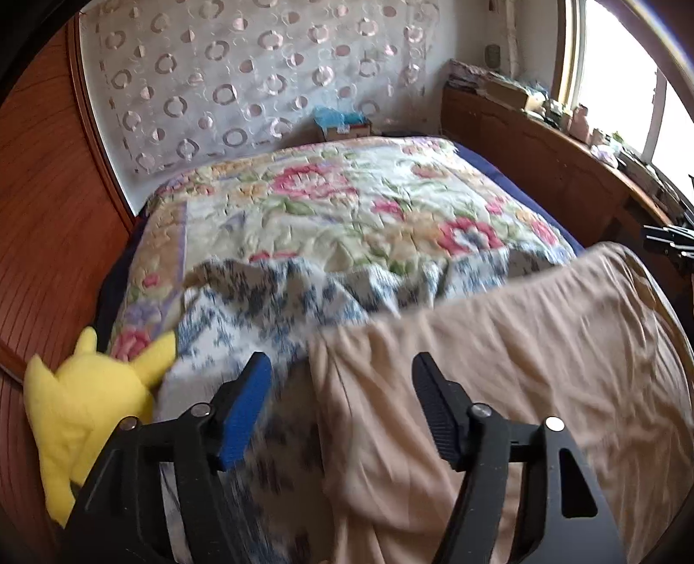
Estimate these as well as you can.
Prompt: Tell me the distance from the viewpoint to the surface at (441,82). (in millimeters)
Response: 1482 millimetres

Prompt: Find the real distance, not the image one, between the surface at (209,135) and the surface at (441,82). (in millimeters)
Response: 1622 millimetres

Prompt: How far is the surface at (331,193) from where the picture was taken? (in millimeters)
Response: 795 millimetres

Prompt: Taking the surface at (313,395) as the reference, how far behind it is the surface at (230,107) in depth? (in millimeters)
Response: 1088 millimetres

